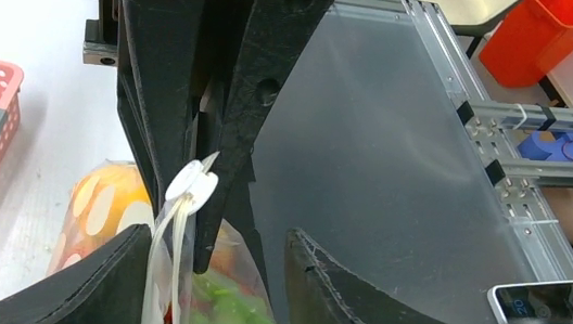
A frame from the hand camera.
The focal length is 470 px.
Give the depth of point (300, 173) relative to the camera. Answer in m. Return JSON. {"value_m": 0.631}
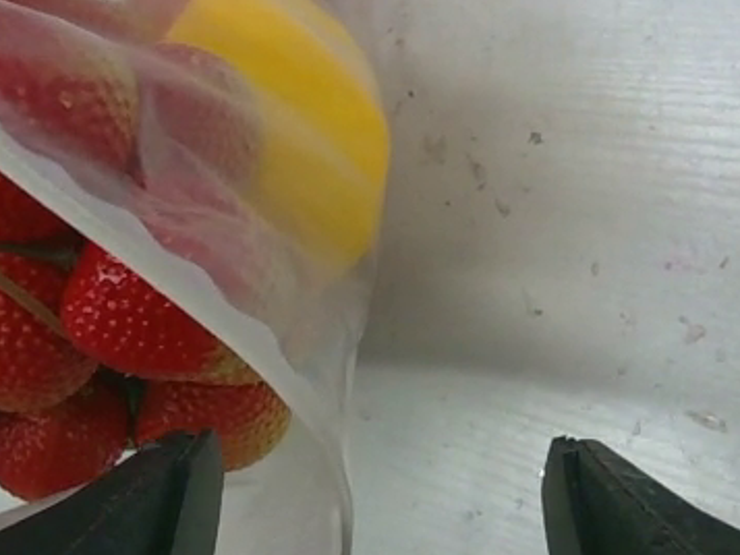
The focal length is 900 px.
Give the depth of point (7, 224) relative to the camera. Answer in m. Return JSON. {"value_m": 0.144}
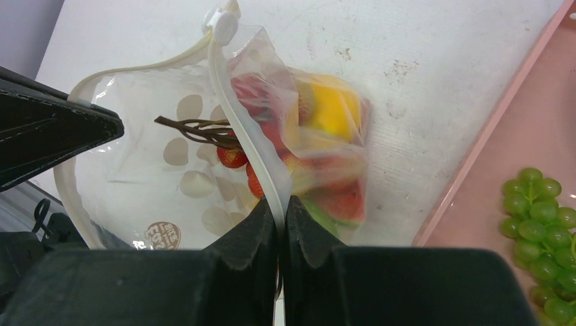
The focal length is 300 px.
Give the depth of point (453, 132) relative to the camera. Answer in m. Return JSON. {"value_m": 0.313}
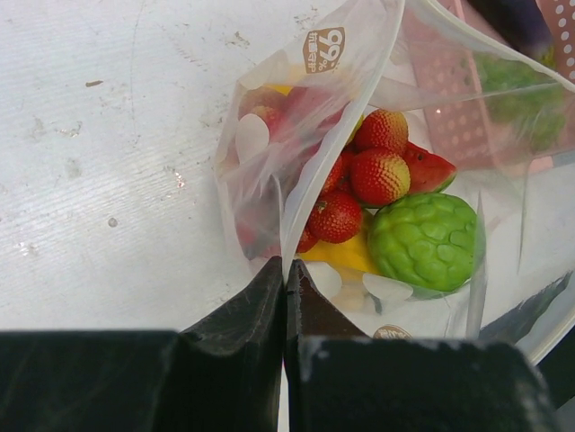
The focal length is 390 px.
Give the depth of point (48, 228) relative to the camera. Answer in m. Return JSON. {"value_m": 0.296}
